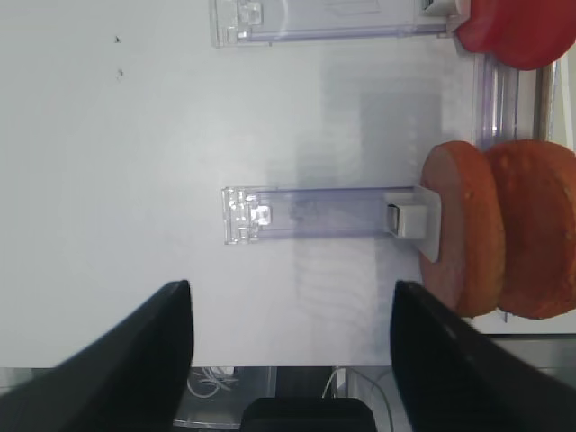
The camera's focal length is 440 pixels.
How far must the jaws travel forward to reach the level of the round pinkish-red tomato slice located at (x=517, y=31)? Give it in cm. 13.8 cm.
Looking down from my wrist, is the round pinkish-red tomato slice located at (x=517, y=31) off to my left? No.
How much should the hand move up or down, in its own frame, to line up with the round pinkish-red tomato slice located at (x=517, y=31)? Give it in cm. Up: 6.5 cm.
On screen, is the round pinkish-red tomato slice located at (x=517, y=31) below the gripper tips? No.
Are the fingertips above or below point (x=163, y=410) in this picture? Above.
